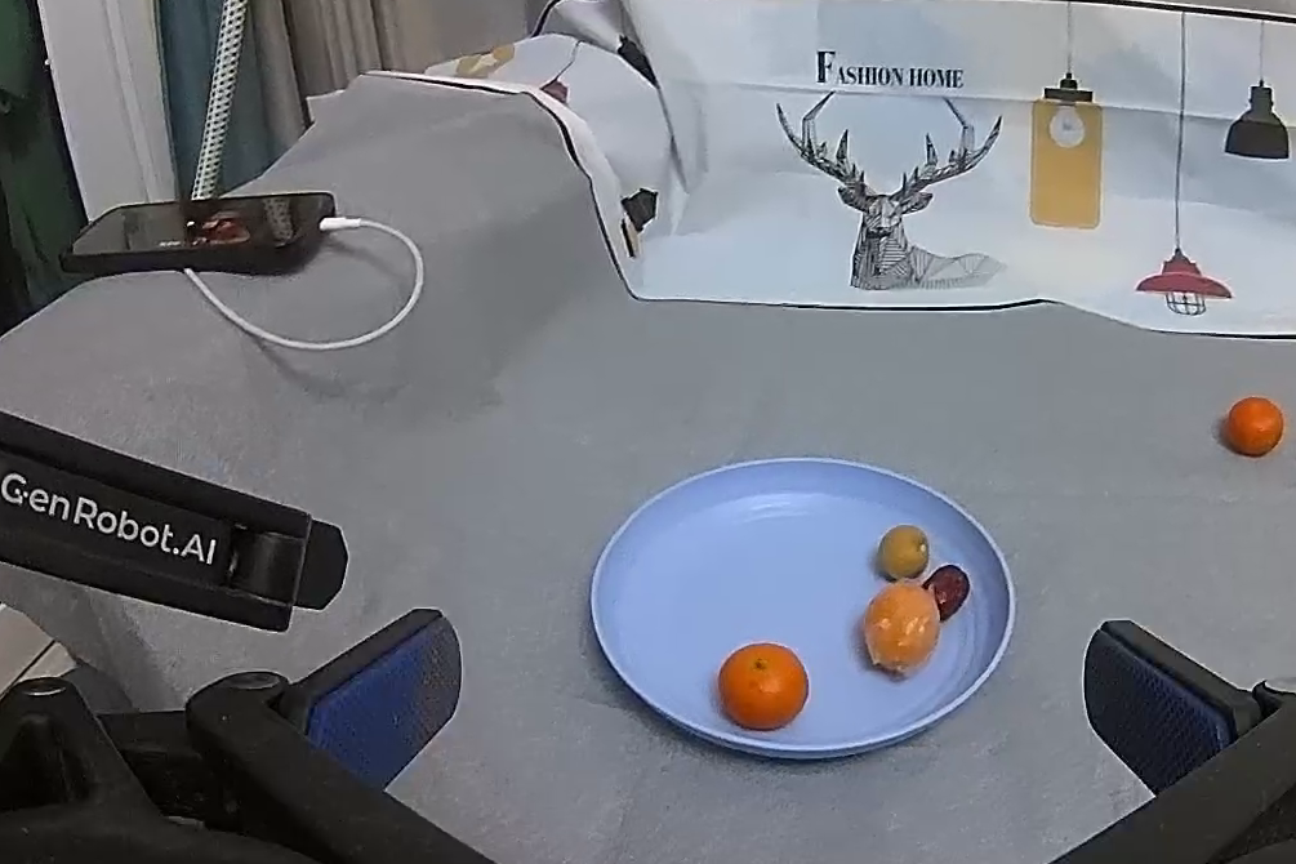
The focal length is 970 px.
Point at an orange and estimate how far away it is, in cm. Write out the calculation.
Location: (765, 687)
Edges: (718, 686), (807, 686)
Span in the image = 807 - 718 = 89 px
Actual span ≈ 3.7 cm
Distance = focal length · actual span / span in the image = 970 · 3.7 / 89 = 40.3 cm
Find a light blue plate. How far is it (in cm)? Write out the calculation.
Location: (751, 553)
Edges: (592, 608), (1012, 608)
Span in the image = 1012 - 592 = 420 px
Actual span ≈ 19.6 cm
Distance = focal length · actual span / span in the image = 970 · 19.6 / 420 = 45.3 cm
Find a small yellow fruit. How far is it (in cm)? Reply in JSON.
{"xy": [900, 553], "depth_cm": 47.1}
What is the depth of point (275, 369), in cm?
42.7
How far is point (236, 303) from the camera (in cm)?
43.3
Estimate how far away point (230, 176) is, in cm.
88.7
